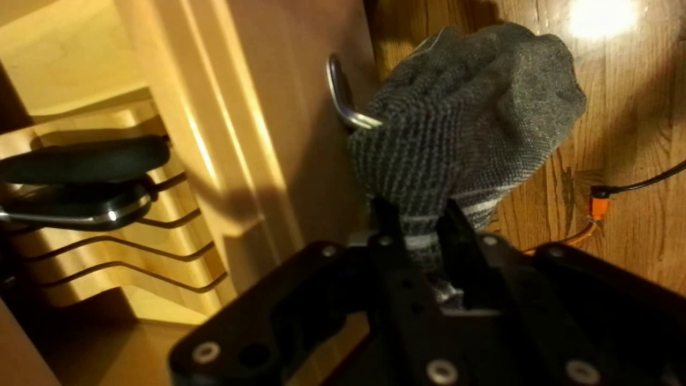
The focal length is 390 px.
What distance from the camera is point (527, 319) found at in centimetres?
8.5

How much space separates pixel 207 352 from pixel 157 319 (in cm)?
30.7

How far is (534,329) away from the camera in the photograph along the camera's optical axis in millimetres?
80

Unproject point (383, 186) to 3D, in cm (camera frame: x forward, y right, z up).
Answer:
(16.0, 1.6, 0.3)

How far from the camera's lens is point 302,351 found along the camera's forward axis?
0.351 feet

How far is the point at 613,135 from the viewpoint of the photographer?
35.46 inches

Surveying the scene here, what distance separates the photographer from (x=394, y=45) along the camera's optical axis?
971 mm

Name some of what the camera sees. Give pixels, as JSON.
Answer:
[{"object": "grey knit towel", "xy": [482, 102]}, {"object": "orange-ended cord", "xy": [598, 203]}, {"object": "metal handle", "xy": [337, 91]}, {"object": "slotted wooden knife block", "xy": [139, 262]}]

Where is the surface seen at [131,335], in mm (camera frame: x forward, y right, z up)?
(338, -183, -122)

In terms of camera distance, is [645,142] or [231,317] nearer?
[231,317]

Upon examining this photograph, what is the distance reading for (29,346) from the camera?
0.278m

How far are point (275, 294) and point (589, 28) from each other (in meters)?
0.993

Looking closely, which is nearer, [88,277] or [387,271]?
[387,271]

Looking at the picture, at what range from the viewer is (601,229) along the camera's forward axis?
3.250 feet

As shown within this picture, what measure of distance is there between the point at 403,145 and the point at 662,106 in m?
0.970

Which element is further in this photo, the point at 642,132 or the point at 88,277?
the point at 642,132

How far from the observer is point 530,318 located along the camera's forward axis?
0.085 meters

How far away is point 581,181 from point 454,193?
3.149 ft
